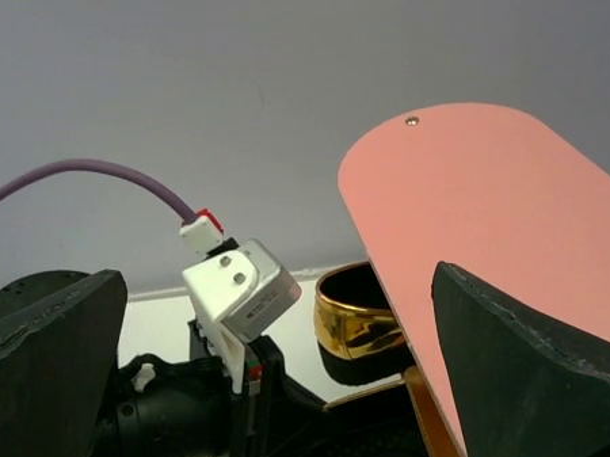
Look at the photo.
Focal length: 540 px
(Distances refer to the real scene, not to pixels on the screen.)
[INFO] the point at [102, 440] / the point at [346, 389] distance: 484 mm.
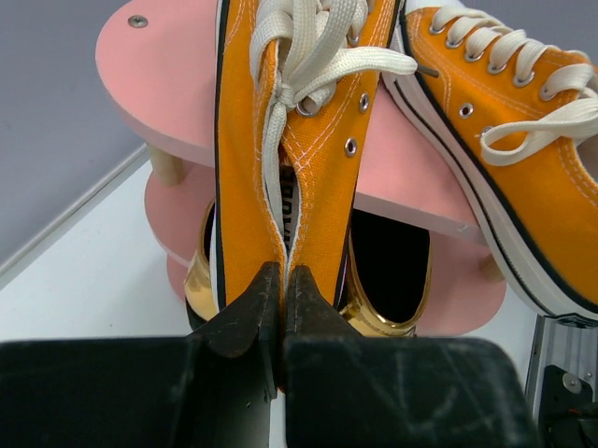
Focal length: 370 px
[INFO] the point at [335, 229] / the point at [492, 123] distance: 98 mm.
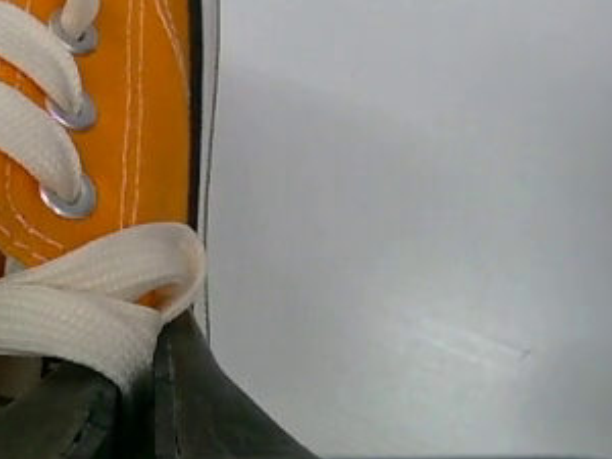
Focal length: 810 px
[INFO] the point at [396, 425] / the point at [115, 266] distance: 280 mm.
